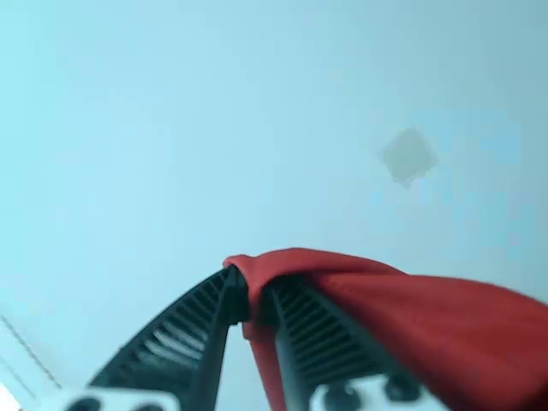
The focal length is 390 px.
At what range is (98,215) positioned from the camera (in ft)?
1.791

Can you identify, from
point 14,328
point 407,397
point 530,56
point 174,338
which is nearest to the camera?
point 407,397

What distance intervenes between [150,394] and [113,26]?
1.833 ft

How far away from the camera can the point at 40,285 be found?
1.816 feet

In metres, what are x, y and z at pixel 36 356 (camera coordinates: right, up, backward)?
(-0.343, -0.218, -0.561)

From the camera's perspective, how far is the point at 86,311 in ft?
1.826

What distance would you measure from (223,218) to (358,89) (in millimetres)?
260

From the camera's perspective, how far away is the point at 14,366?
550 mm

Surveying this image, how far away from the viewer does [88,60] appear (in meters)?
0.523

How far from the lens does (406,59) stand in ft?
1.730

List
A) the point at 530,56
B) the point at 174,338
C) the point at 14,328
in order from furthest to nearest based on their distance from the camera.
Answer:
the point at 14,328, the point at 530,56, the point at 174,338

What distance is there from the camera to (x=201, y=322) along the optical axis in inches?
3.92

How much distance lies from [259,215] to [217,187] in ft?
0.232

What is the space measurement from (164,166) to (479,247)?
1.484 ft

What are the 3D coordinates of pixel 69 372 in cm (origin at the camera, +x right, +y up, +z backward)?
(-29.5, -24.1, -56.4)

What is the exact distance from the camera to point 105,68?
52.5cm

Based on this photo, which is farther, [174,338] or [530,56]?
[530,56]

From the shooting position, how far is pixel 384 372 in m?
0.081

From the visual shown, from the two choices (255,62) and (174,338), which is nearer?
(174,338)

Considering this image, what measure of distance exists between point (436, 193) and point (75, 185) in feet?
1.650

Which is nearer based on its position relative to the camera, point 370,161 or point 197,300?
point 197,300

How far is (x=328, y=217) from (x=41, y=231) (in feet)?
1.330

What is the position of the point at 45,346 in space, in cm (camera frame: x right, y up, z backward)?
(-32.8, -20.2, -56.1)
